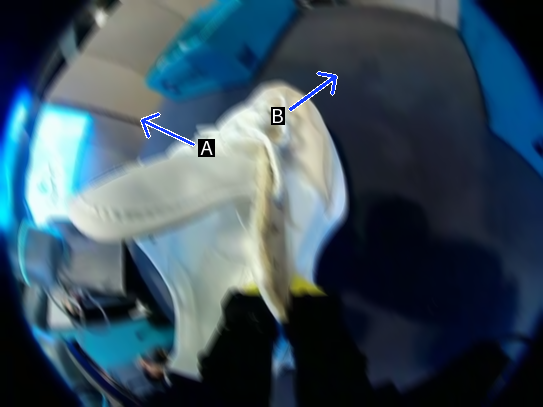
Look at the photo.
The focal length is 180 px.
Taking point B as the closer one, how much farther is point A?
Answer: 0.963 meters.
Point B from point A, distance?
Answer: 1.840 meters.
